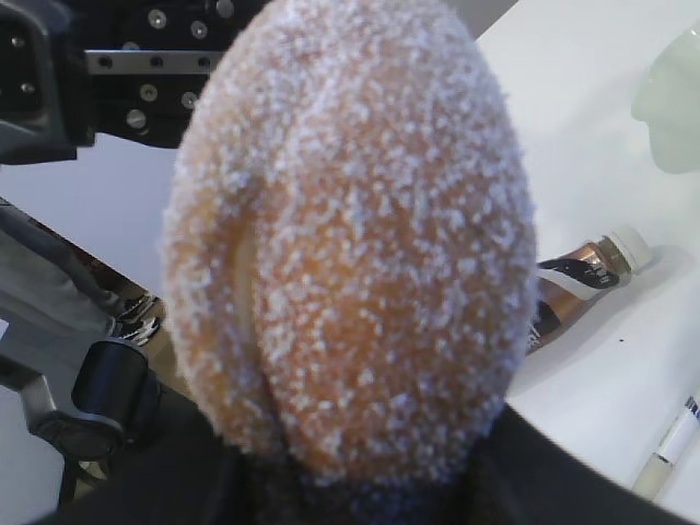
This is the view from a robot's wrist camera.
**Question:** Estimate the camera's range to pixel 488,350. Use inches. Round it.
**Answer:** about 3 in

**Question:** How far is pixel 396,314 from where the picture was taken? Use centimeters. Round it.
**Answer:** about 6 cm

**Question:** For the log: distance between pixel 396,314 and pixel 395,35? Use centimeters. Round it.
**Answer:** about 3 cm

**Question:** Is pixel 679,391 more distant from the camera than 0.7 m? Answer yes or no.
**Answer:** no

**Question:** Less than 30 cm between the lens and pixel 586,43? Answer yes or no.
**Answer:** no

